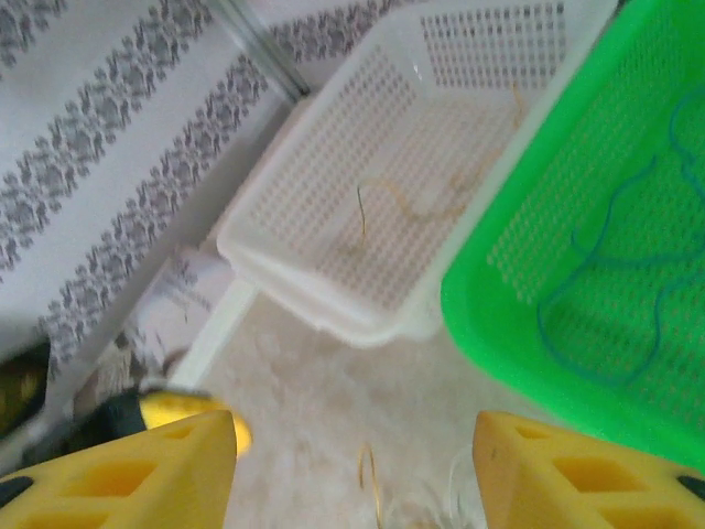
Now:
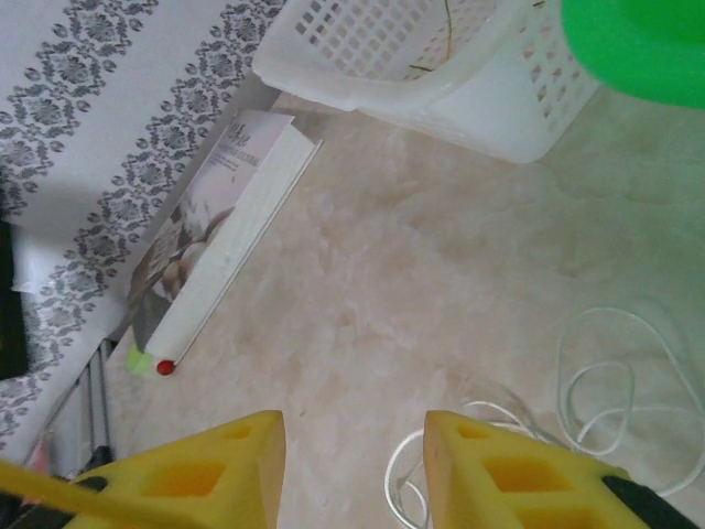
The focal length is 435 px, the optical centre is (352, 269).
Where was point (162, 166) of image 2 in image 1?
[99, 289]
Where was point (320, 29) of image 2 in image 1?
[267, 214]
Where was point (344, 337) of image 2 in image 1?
[302, 462]
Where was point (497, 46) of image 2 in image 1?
[410, 319]
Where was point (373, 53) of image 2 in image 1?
[307, 228]
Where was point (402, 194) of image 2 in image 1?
[337, 346]
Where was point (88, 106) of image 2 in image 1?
[31, 241]
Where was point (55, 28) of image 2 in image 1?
[6, 177]
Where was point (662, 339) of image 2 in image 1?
hidden
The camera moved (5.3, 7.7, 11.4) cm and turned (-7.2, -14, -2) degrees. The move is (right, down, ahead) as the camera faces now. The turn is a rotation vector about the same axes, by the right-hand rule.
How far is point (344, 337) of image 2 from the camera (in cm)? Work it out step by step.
In image 1: (302, 462)
Lens distortion: small
With the camera's turn undone = (302, 462) rotated by (7.2, 14, 2) degrees = (403, 400)
Shift in y = 400 - 337 = 63 px
Pixels from centre = 400 - 269 = 131 px
Depth = (focal length * move down - pixels from centre * move ahead) / shift = (435 * 7.7 - 131 * 11.4) / 63 = (3349.5 - 1493.4) / 63 = 1856.1 / 63 = 29.5 cm
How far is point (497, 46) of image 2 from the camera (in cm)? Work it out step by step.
In image 1: (410, 319)
Lens distortion: small
With the camera's turn undone = (410, 319) rotated by (7.2, 14, 2) degrees = (522, 269)
Shift in y = 269 - 46 = 223 px
Pixels from centre = 269 - 269 = 0 px
Depth = (focal length * move down - pixels from centre * move ahead) / shift = (435 * 7.7 - 0 * 11.4) / 223 = (3349.5 - 0) / 223 = 3349.5 / 223 = 15.0 cm
